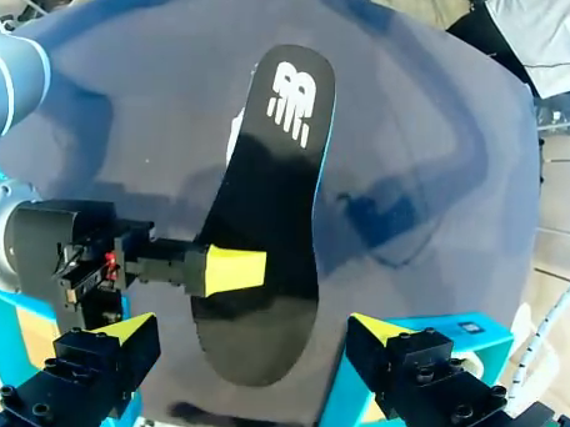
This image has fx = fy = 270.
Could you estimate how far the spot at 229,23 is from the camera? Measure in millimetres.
381mm.
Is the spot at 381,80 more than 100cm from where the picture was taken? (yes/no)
No.
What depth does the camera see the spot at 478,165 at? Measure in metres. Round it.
0.46m.
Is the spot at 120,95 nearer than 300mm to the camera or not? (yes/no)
No.
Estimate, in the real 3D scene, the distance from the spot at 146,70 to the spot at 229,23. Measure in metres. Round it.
0.17m.
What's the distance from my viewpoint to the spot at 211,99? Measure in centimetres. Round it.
39cm.
